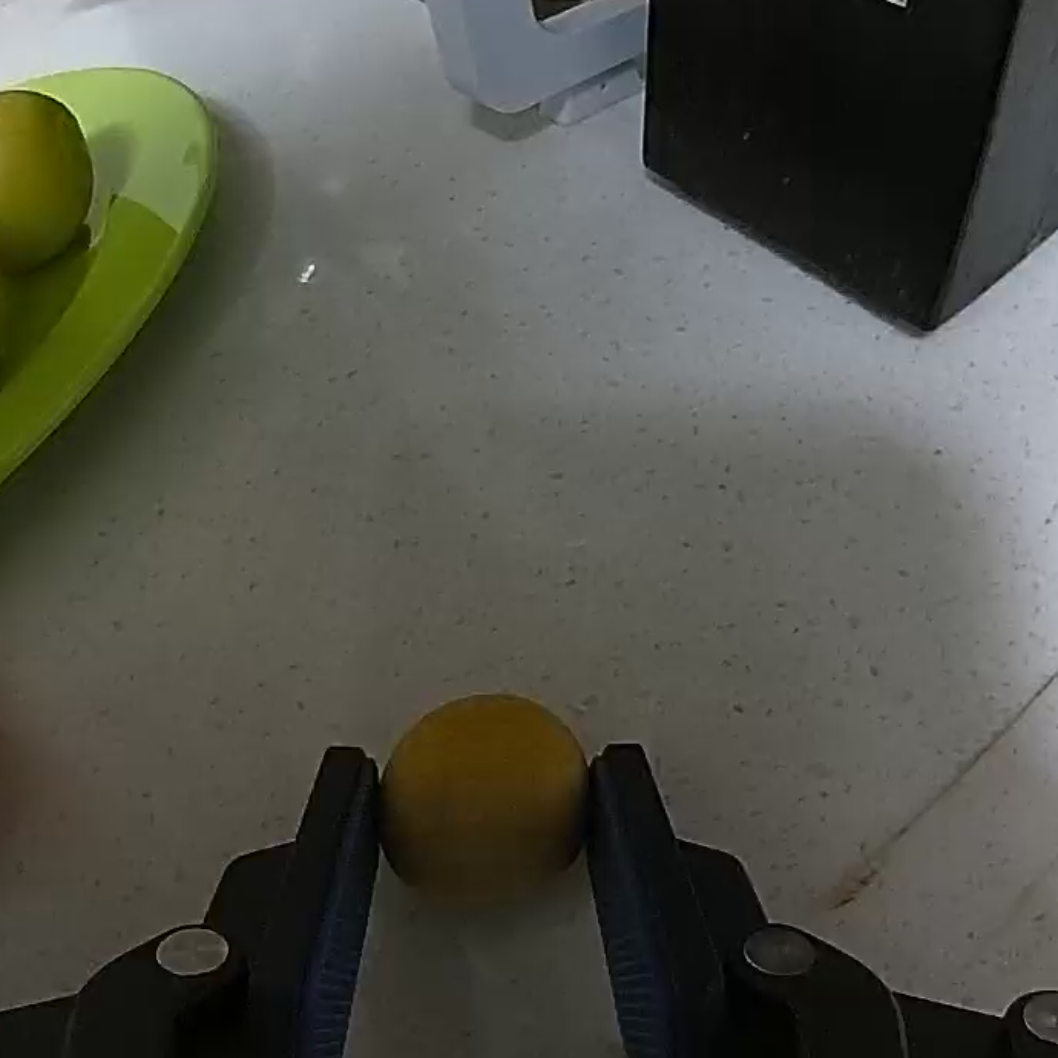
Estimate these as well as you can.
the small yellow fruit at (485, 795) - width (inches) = 1
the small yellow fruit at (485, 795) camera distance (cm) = 11
